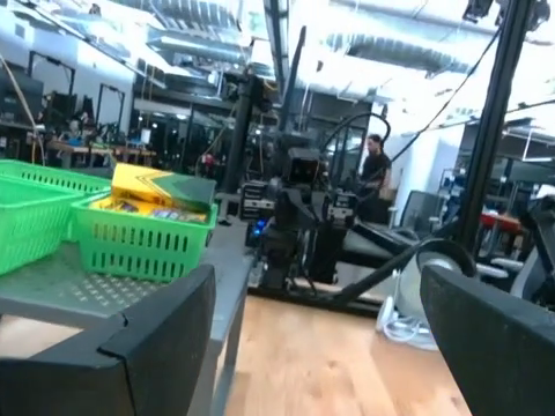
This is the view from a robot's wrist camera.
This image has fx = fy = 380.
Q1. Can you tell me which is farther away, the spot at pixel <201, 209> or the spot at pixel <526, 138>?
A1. the spot at pixel <526, 138>

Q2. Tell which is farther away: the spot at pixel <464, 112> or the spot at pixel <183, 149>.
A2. the spot at pixel <183, 149>

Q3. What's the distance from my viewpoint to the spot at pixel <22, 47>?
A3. 4.48m

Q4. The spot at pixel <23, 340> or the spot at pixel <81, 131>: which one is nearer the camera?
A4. the spot at pixel <23, 340>

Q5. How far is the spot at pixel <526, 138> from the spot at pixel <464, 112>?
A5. 1.17m

